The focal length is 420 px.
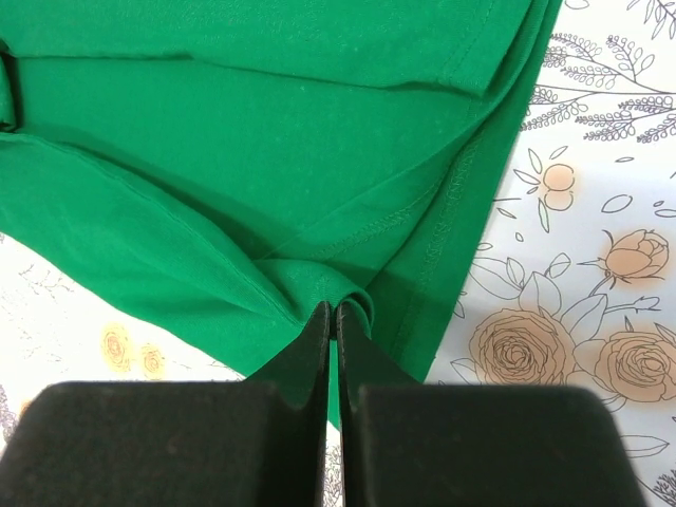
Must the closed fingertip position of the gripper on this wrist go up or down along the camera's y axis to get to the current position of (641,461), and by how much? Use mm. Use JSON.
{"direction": "down", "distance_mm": 55}

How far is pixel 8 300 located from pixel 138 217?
0.804 ft

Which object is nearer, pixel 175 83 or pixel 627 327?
pixel 627 327

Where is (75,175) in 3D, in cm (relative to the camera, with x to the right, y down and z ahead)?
(-18.1, -5.7, 28.3)

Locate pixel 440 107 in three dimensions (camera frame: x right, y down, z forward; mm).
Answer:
(42, -62, 169)

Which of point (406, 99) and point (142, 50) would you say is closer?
point (406, 99)

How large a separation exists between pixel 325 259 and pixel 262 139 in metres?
0.073

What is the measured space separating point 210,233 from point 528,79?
0.534 ft

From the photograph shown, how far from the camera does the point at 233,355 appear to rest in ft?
0.712

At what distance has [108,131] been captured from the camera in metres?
0.281

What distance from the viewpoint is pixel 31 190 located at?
318mm

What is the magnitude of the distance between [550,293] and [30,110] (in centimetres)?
39.0

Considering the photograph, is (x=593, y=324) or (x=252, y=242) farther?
(x=252, y=242)

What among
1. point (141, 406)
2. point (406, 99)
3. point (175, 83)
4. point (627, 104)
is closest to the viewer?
point (141, 406)

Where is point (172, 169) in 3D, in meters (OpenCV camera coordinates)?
(-0.102, -0.054, 0.253)

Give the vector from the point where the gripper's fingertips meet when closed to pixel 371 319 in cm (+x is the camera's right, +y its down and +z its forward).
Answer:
(1.5, 0.7, 2.9)

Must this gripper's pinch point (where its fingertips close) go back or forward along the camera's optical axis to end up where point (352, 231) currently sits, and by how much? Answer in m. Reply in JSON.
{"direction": "forward", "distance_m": 0.042}

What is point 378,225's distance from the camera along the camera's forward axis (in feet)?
0.597

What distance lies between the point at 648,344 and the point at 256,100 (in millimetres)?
203

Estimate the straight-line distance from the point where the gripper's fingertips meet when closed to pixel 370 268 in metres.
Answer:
0.046

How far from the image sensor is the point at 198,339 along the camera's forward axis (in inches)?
9.10

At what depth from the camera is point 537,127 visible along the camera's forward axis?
6.16 inches

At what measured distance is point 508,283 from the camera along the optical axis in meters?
0.167

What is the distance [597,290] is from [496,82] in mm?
85

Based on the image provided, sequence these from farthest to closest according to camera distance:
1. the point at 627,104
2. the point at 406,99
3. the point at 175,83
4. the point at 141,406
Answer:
the point at 175,83 > the point at 406,99 > the point at 627,104 > the point at 141,406

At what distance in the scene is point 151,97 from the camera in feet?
0.839

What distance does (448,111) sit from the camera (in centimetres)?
16.8
